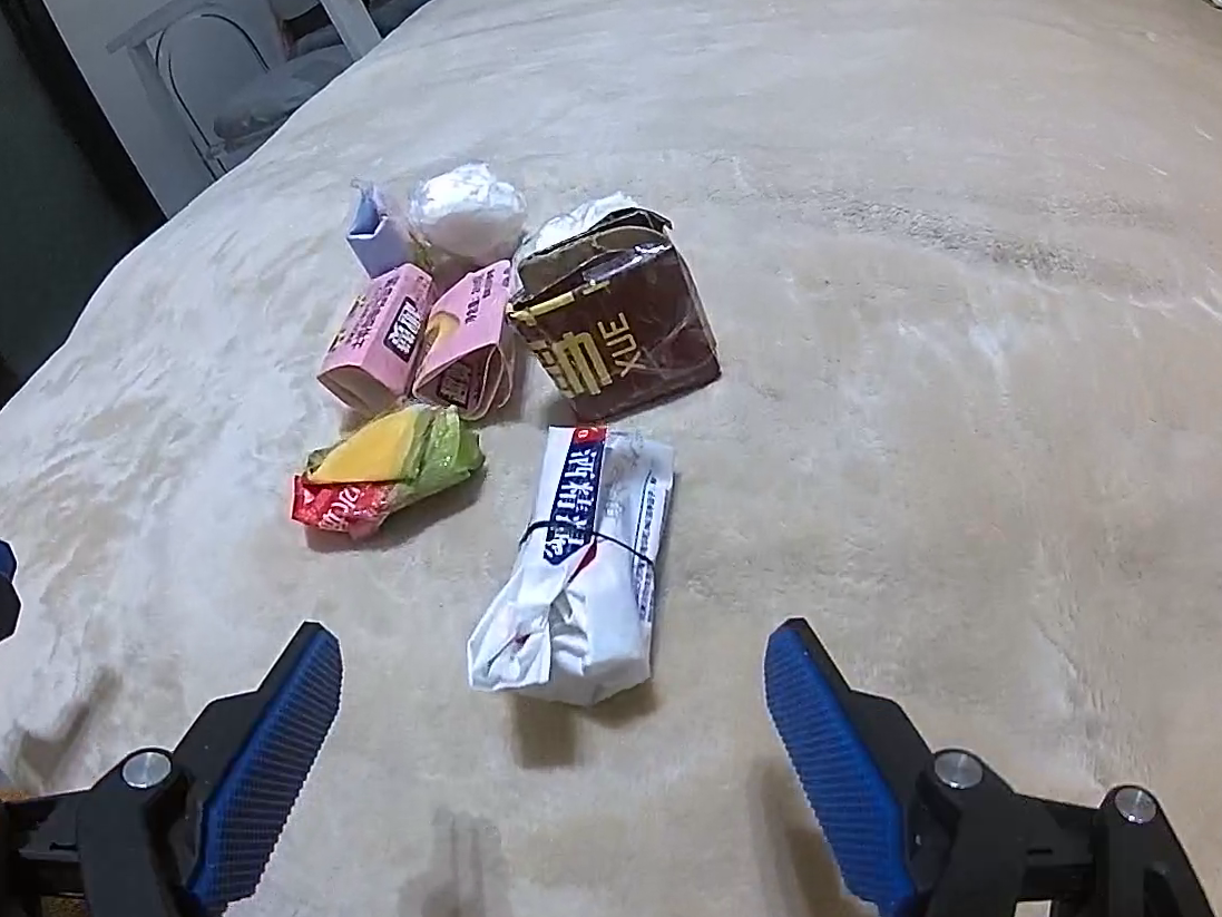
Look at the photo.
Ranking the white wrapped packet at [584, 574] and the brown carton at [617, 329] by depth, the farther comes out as the brown carton.
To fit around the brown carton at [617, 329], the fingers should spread 6cm.
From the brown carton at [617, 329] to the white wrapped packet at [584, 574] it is 9cm.
